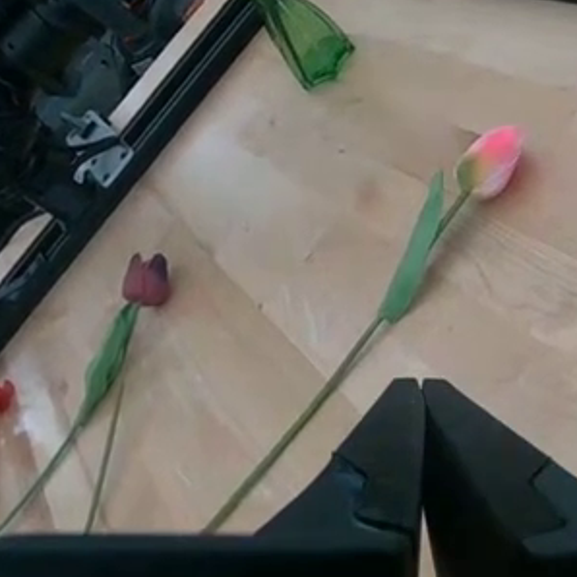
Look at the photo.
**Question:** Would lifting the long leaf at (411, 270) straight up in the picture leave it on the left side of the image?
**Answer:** No.

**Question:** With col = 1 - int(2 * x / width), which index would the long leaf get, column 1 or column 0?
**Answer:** Column 0.

